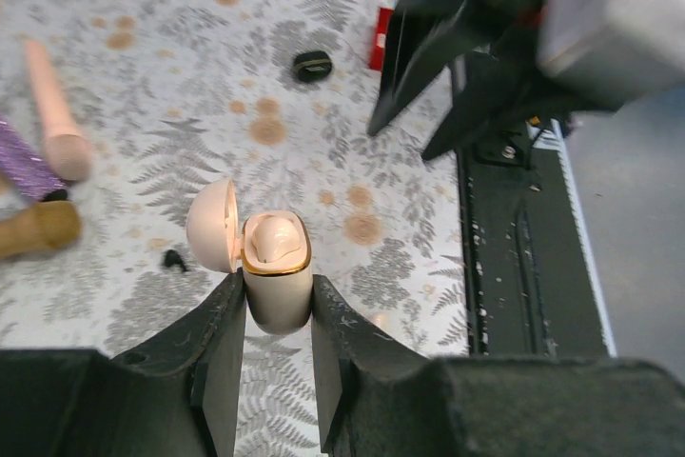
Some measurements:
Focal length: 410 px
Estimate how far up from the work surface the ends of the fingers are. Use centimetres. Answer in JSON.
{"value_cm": 24.6}
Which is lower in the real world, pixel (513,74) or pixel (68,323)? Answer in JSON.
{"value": "pixel (68,323)"}
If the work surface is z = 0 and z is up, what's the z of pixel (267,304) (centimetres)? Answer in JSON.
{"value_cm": 26.3}
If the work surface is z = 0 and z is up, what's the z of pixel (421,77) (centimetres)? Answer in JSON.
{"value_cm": 23.6}
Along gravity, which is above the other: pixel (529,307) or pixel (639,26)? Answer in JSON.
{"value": "pixel (639,26)"}
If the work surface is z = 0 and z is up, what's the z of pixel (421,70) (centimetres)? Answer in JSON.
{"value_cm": 24.1}
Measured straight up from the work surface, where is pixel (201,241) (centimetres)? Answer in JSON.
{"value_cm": 27.9}
